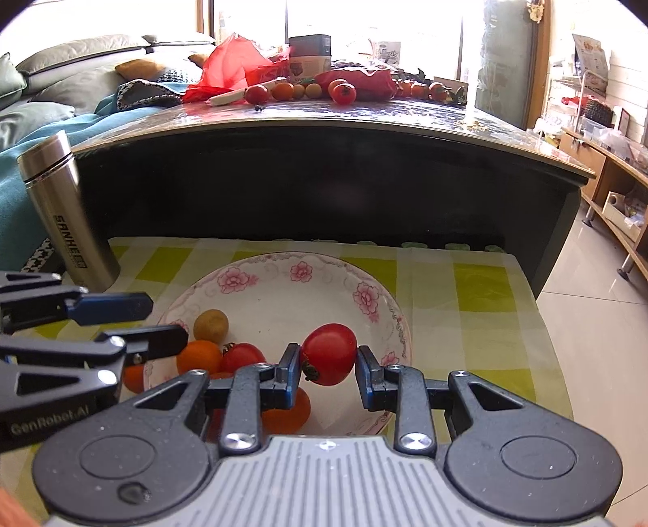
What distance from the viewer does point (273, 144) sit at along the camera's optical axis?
249mm

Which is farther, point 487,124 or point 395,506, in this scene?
point 487,124

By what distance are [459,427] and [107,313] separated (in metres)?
0.183

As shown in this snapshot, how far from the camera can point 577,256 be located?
872 millimetres

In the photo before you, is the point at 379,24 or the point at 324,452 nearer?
the point at 324,452

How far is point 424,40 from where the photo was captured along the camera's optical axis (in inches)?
70.08

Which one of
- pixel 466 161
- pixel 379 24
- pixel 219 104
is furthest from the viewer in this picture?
pixel 379 24

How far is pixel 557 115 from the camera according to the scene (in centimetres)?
133.4

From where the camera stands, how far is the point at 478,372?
195 mm

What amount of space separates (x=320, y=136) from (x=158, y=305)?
0.218m

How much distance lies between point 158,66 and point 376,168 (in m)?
1.263

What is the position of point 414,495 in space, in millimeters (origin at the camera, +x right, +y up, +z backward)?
(15, -36, -40)

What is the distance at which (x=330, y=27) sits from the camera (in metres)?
1.818

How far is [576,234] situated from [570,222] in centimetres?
114.2

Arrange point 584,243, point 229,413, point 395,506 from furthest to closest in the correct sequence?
point 584,243, point 229,413, point 395,506

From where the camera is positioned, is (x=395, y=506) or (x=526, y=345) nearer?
(x=395, y=506)

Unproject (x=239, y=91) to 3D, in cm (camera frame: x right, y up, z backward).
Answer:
(-13.1, 28.3, -37.3)

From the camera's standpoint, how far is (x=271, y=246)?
0.317 m

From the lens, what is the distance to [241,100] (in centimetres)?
38.2

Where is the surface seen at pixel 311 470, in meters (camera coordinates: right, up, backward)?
(-0.003, -0.034, -0.047)

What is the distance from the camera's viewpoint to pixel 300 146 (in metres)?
0.247

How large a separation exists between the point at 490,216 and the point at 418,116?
127 mm

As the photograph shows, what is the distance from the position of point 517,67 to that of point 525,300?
2.798 m
